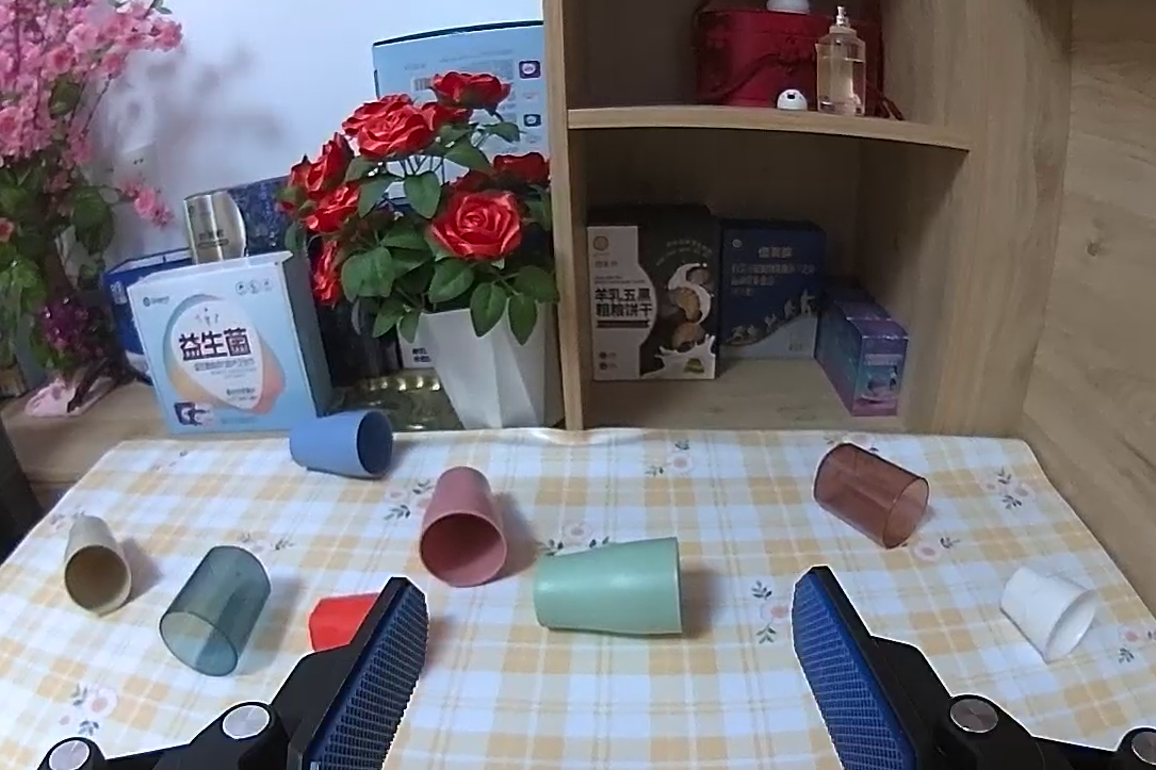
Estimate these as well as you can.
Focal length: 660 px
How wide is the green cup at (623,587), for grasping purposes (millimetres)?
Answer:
63 mm
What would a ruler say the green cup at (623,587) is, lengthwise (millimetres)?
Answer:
103 mm
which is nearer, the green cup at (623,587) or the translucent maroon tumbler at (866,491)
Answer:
the green cup
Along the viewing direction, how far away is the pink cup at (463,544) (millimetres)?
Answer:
546 mm
